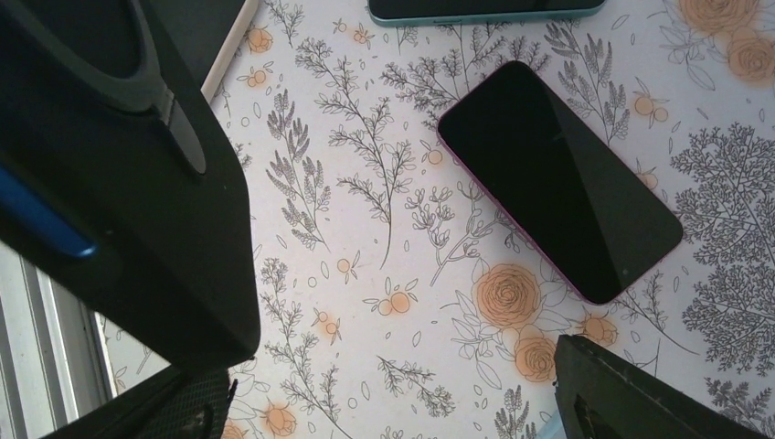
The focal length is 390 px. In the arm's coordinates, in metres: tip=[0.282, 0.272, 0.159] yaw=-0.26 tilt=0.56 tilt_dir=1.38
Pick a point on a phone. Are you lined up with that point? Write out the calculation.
Phone: pixel (604, 229)
Going straight down, the gripper lands at: (411, 304)
Offset right in the picture: about 0.114 m
Offset up in the picture: about 0.044 m
Picture right, in the arm's axes = (cos(yaw), sin(yaw)) = (cos(-0.26), sin(-0.26)) = (0.966, -0.257)
Picture up, in the arm's axes = (-sin(yaw), cos(yaw)) = (0.257, 0.966)
Move = offset right * picture right + offset up * picture up = 0.114 * (0.966, -0.257) + 0.044 * (0.257, 0.966) = (0.121, 0.013) m
Target = tip + move = (0.282, 0.272) + (0.121, 0.013) = (0.403, 0.285) m
Length of the move = sqrt(0.121^2 + 0.013^2) = 0.122 m
Lined up (within 0.02 m)? 0.122 >= 0.02, so no
